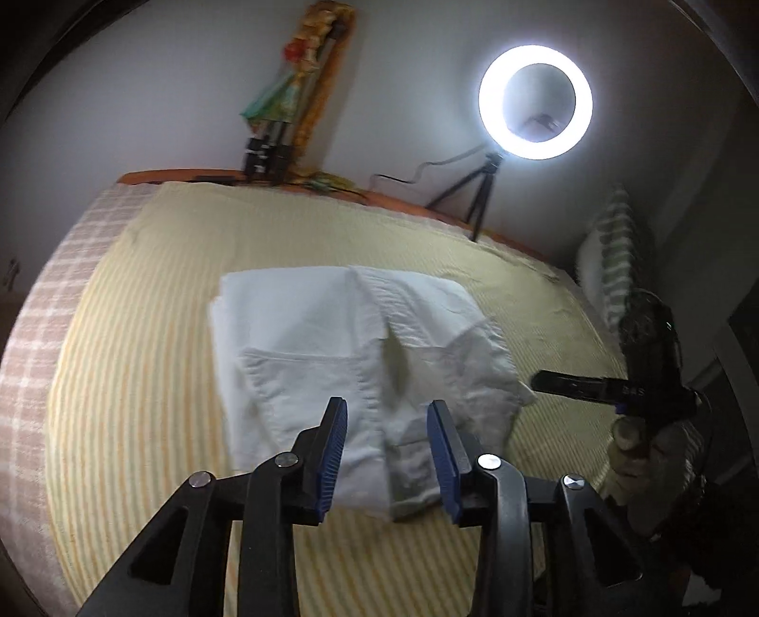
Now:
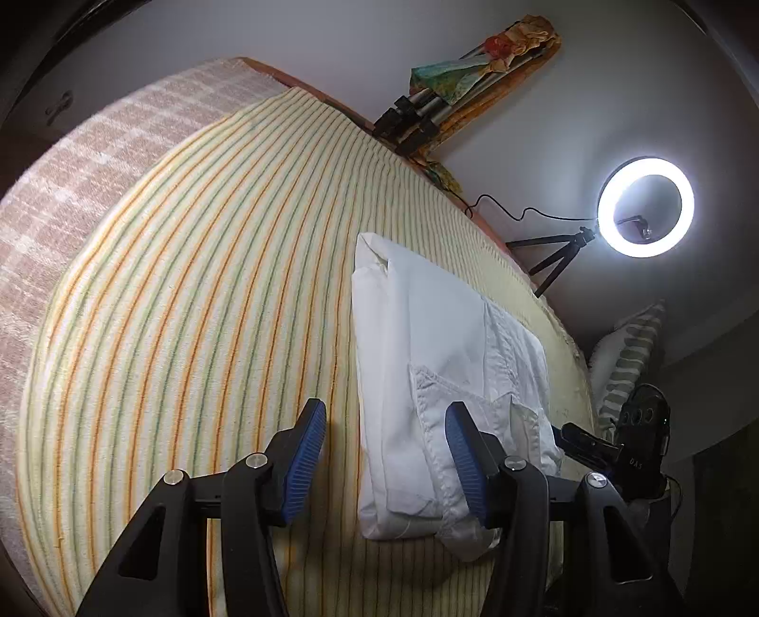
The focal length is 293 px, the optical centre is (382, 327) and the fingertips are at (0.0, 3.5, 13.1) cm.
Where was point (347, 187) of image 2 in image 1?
[218, 243]
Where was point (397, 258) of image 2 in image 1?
[231, 282]
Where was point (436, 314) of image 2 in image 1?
[275, 311]
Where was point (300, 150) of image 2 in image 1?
[176, 234]
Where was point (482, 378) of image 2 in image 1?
[348, 339]
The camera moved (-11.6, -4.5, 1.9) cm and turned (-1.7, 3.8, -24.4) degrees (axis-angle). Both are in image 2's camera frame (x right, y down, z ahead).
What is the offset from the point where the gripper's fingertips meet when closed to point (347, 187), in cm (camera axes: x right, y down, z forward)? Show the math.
Same point in image 1: (218, 243)
Lens distortion: too large to triangulate
Estimated depth: about 24.7 cm
Right of the camera: about -3.2 cm
Down from the camera: about -12.9 cm
Offset = (right, down, depth) - fingertips = (-3.2, -12.9, 24.7) - (0.0, 3.5, 13.1) = (-3.2, -16.4, 11.6) cm
If I closed now, would that point be between the fingertips? no
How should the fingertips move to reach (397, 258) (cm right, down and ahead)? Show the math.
Same point in image 1: (231, 282)
Lens distortion: too large to triangulate
Estimated depth: about 19.3 cm
Right of the camera = (x - centre x) * depth / focal length = (397 - 382) * 19.3 / 293 = 1.0 cm
Down from the camera = (y - centre y) * depth / focal length = (258 - 327) * 19.3 / 293 = -4.5 cm
Offset = (right, down, depth) - fingertips = (1.0, -4.5, 19.3) - (0.0, 3.5, 13.1) = (1.0, -8.0, 6.2) cm
If I closed now, would that point be between the fingertips? no
